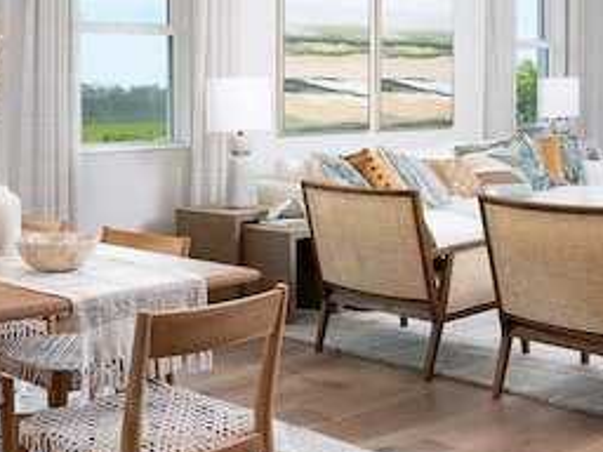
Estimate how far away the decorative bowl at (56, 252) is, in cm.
276.4
